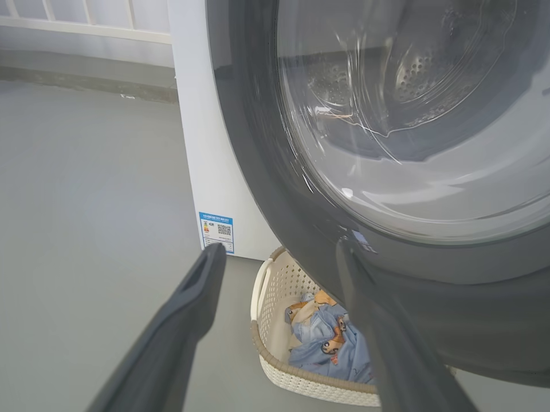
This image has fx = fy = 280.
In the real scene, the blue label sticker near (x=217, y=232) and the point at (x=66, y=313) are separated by 291 mm, point to point.
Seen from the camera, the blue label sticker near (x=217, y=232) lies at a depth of 560 mm.
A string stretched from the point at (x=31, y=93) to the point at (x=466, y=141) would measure 1416 mm.
